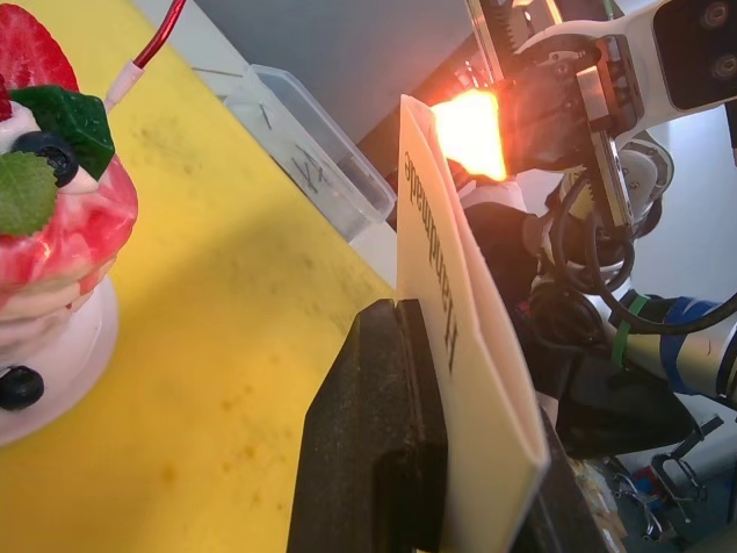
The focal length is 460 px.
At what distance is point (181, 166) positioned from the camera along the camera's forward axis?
1.051 feet

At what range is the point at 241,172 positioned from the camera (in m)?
0.384

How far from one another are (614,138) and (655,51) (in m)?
0.035

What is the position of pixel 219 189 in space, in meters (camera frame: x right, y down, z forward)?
(-0.110, -0.064, 0.341)

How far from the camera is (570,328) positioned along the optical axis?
32.4cm

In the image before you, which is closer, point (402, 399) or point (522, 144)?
point (402, 399)

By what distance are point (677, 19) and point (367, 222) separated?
329 millimetres

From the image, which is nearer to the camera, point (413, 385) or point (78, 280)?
point (413, 385)

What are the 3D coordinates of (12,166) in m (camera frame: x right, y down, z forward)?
(-0.082, -0.025, 0.105)

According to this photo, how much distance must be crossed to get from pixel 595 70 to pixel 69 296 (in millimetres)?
209

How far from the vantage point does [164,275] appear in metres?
0.239

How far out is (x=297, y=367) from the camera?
275mm

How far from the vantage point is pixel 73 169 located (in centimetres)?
12.1

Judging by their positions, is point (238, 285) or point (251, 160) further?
point (251, 160)

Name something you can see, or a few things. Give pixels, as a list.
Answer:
- clear plastic tray [306, 148]

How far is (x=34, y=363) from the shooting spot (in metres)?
0.152

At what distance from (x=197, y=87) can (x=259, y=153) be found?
8.0 cm

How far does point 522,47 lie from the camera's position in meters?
0.208
